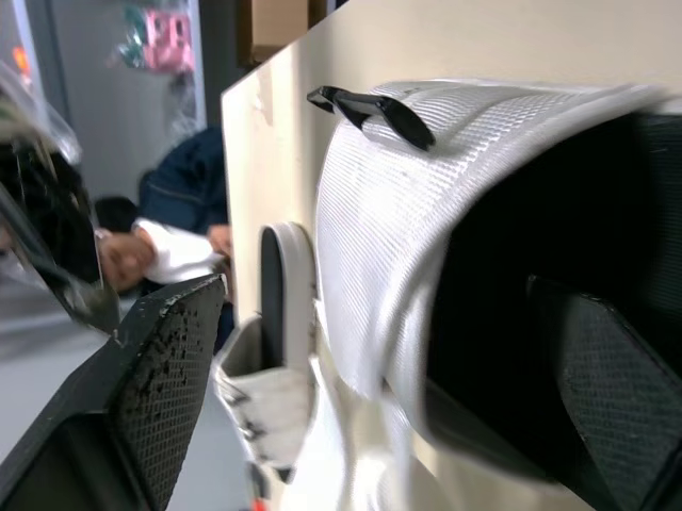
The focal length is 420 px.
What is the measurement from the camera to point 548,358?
90mm

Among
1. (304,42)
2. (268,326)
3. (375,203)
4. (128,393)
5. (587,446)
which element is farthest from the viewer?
(268,326)

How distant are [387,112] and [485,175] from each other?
3.1 cm

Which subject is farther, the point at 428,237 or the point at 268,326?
the point at 268,326

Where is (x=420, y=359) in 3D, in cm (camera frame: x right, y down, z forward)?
(1.6, 2.1, 8.6)

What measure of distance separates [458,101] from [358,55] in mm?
171

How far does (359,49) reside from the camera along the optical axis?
0.777 feet

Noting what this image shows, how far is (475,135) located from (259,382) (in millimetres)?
332

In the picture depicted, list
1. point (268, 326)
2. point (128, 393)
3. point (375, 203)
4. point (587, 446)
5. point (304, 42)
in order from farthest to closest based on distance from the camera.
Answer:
point (268, 326) > point (304, 42) > point (375, 203) > point (587, 446) > point (128, 393)

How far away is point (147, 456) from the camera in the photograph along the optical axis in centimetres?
6.2

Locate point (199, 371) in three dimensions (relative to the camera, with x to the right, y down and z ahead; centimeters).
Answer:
(-2.8, 2.2, 8.3)

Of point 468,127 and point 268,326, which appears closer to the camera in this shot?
point 468,127

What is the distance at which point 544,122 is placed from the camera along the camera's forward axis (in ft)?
0.236

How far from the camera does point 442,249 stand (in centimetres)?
7.8

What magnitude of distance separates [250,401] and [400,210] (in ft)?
1.082

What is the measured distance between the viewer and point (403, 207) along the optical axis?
8.8cm

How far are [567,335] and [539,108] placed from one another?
0.044 meters

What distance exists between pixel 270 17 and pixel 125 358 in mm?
1151

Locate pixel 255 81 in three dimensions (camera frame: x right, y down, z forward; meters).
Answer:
(-0.090, -0.184, 0.438)

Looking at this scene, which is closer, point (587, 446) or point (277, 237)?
point (587, 446)

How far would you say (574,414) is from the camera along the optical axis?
0.272 ft

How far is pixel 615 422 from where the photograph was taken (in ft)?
0.231

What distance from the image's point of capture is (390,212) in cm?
9.3
